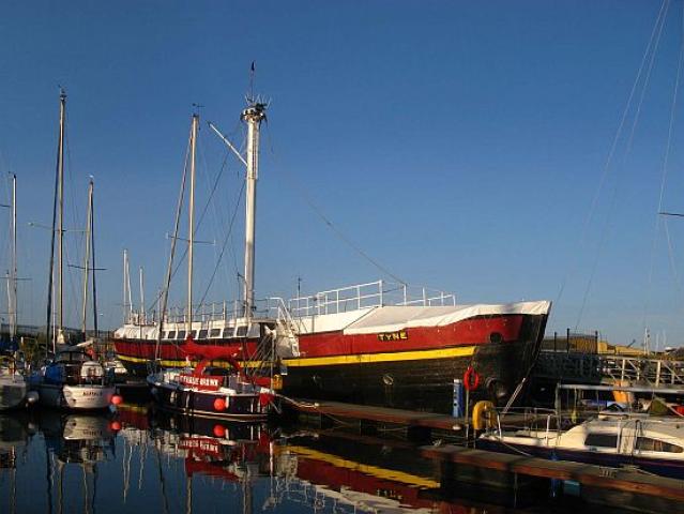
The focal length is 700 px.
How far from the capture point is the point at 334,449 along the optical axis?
2414 centimetres

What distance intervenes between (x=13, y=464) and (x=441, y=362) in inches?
597

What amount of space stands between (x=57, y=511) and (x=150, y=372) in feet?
114

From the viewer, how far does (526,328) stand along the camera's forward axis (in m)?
26.5

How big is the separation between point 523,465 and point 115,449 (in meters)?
14.1

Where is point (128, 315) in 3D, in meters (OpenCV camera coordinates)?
(-18.82, 5.16, 61.88)

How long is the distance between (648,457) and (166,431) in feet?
62.5

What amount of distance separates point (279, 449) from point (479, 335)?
8.52 m

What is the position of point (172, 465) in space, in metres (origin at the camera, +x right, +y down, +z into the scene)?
(-5.02, 6.17, 20.77)

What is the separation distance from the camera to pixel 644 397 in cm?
3155

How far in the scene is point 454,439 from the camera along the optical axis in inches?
972

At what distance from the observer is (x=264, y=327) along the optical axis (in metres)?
36.2

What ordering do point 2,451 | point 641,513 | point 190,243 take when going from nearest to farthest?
point 641,513 < point 2,451 < point 190,243

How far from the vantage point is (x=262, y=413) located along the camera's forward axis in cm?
3034

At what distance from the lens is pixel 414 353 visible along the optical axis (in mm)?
27906

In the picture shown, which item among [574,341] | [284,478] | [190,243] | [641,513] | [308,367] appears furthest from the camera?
[574,341]

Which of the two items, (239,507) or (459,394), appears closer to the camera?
(239,507)

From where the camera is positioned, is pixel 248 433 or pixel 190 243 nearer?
pixel 248 433

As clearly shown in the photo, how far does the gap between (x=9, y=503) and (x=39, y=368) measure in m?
26.4

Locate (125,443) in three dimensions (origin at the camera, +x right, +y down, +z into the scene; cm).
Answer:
(-771, 666, 2495)

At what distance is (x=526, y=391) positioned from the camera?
89.9 ft

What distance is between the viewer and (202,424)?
30.6m

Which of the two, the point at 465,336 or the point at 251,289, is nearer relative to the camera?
the point at 465,336
